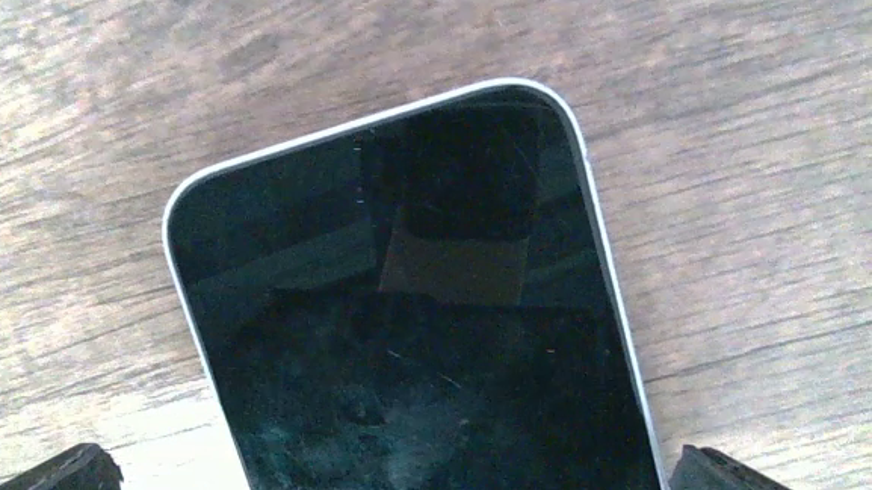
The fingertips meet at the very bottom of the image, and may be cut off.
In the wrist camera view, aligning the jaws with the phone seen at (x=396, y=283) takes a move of 0 mm to the right and 26 mm up.
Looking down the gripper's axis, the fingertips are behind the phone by 19 mm.
